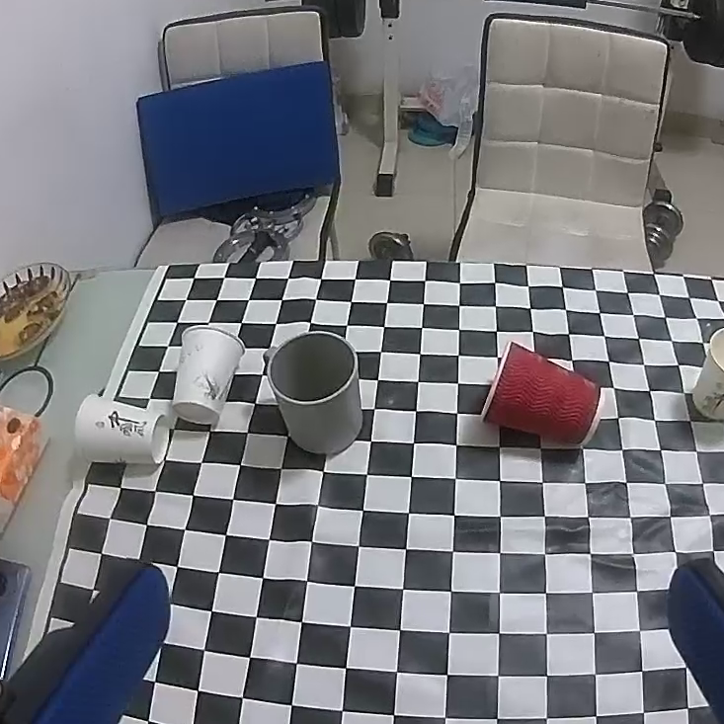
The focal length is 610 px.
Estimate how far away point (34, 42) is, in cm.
76.1
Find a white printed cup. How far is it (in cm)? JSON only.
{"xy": [121, 431], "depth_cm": 58.9}
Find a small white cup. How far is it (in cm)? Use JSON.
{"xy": [207, 359], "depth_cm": 63.9}
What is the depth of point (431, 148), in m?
2.313
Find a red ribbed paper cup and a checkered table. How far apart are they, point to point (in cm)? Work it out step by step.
Red ribbed paper cup: pixel (544, 396), depth ≈ 59.4 cm
Checkered table: pixel (440, 586), depth ≈ 55.4 cm
Difference across the image ≈ 20.7 cm
Depth difference = 59.4 - 55.4 = 4.0 cm
Distance = √(difference across the image² + depth difference²) = √(20.7² + 4.0²) = 21.1 cm
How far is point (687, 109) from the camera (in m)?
2.368
